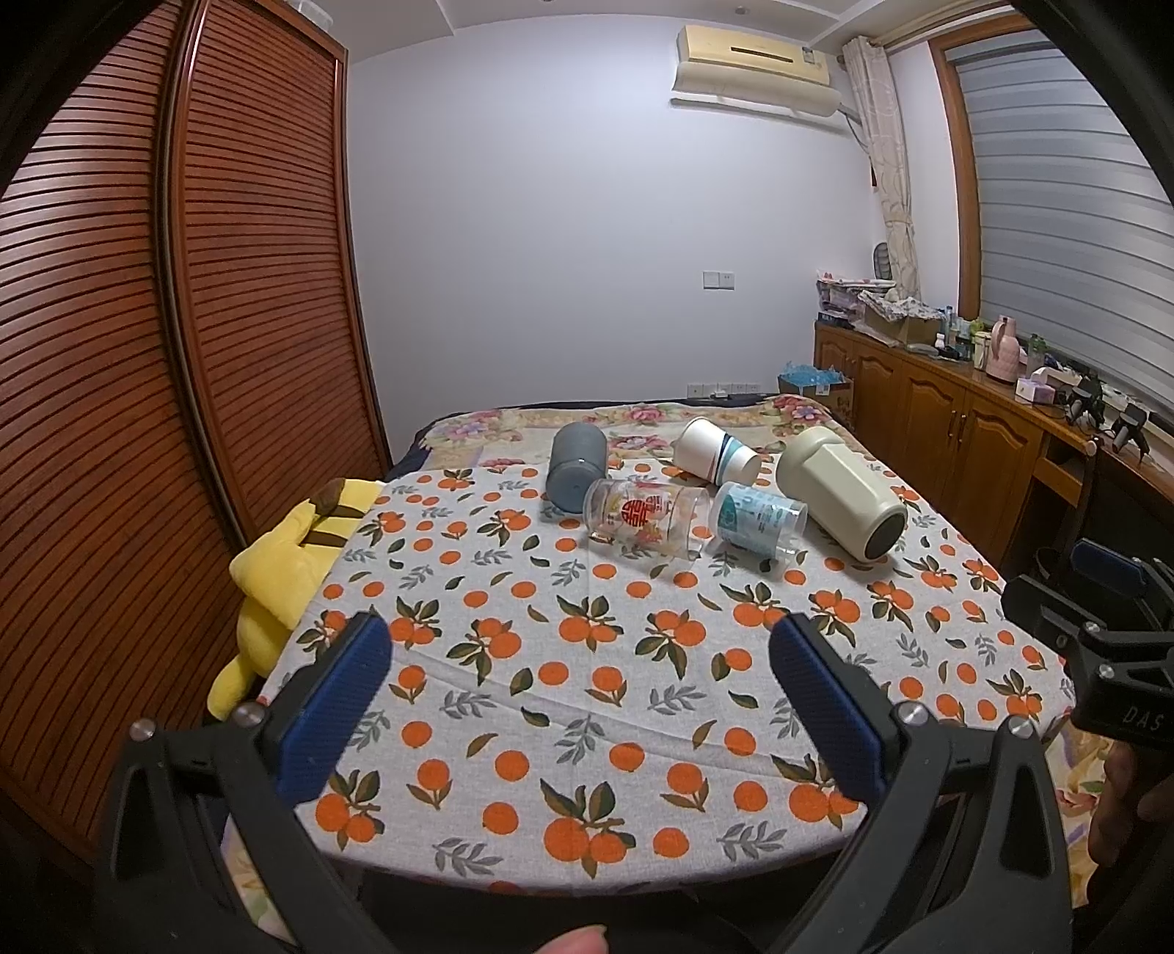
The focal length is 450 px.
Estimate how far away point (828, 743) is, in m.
0.076
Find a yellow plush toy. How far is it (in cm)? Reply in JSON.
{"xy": [286, 573], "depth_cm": 50.6}
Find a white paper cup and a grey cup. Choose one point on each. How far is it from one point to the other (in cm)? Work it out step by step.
White paper cup: pixel (714, 450), depth: about 49.5 cm
Grey cup: pixel (578, 464), depth: about 45.8 cm
Difference across the image: about 15.4 cm
Depth difference = 49.5 - 45.8 = 3.7 cm
Straight-line distance = sqrt(difference across the image^2 + depth difference^2) = sqrt(15.4^2 + 3.7^2) = 15.8 cm
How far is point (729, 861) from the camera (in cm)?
16.7
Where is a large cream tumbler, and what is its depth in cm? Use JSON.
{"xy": [841, 492], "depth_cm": 37.8}
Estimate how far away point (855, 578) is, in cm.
35.9
